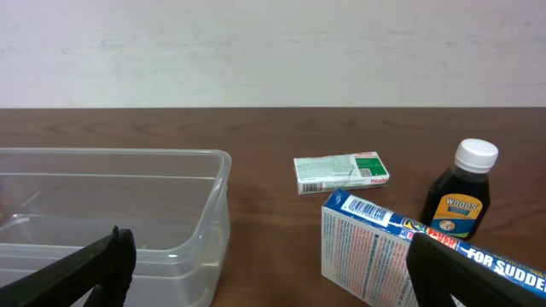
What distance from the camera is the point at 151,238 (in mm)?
308

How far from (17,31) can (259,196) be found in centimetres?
62.4

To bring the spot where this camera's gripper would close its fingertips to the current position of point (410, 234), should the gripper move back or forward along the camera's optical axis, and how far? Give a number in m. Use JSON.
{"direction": "forward", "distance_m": 0.083}

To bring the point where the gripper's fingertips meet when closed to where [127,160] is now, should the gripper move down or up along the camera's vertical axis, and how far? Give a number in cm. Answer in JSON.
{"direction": "up", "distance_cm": 2.6}

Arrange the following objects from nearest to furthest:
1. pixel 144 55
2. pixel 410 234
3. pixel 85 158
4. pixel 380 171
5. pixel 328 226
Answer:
pixel 410 234 < pixel 328 226 < pixel 85 158 < pixel 380 171 < pixel 144 55

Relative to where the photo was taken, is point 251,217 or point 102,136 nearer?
point 251,217

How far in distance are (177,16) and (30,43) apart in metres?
0.34

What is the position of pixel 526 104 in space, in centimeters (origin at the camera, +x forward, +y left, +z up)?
(56.5, -52.8, 9.9)

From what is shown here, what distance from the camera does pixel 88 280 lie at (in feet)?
0.24

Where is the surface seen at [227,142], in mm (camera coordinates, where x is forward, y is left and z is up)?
(488, 76, 17)

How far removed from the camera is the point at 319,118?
0.56 metres

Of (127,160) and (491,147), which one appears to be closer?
(491,147)

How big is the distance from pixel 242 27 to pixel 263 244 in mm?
398

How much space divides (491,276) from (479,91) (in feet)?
2.10

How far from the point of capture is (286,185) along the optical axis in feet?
1.26

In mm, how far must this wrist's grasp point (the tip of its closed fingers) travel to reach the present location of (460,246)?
137

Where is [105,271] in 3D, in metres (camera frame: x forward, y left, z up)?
(0.079, 0.048, -0.035)

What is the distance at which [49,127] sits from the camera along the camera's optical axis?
56.8 cm

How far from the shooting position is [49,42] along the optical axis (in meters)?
0.57

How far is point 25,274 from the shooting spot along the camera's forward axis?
20.4cm

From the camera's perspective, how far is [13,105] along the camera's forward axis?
0.66 metres

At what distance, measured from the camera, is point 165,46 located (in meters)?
0.55

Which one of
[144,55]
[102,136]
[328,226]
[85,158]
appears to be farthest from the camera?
[144,55]

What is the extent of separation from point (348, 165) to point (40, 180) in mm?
373

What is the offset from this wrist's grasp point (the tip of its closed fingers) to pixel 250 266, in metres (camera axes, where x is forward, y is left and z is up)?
(0.182, 0.020, -0.080)

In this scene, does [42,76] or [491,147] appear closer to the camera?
[491,147]

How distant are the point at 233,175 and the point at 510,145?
453 mm
